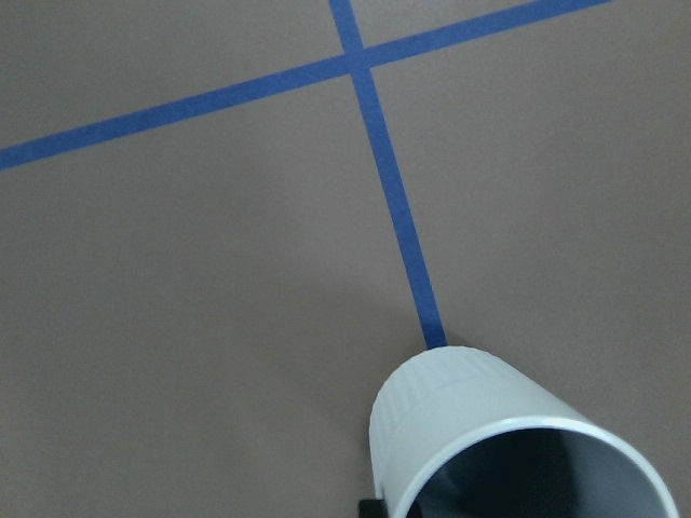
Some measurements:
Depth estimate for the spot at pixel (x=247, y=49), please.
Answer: 241 millimetres
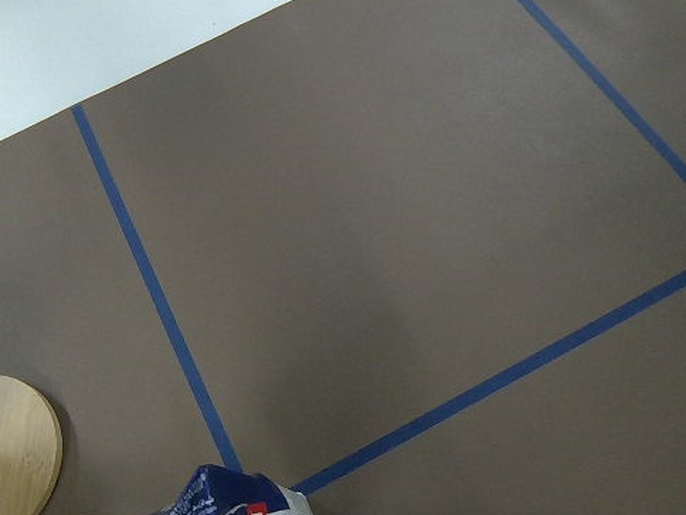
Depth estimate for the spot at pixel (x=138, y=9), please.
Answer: 718 millimetres
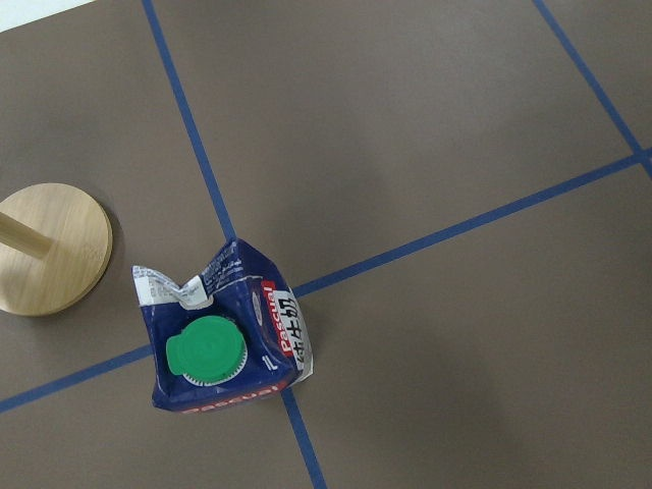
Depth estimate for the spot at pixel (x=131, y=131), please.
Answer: 479 millimetres
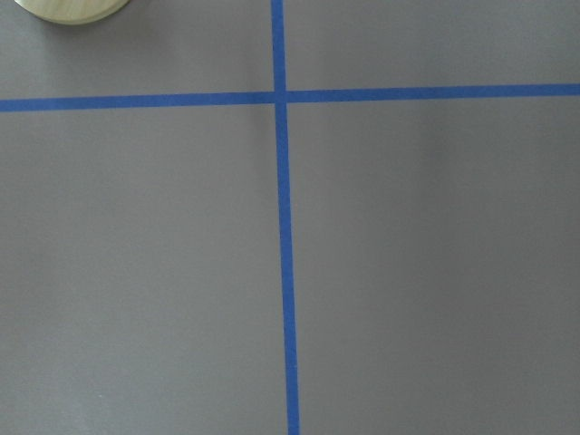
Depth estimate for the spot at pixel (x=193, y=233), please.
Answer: 351 millimetres
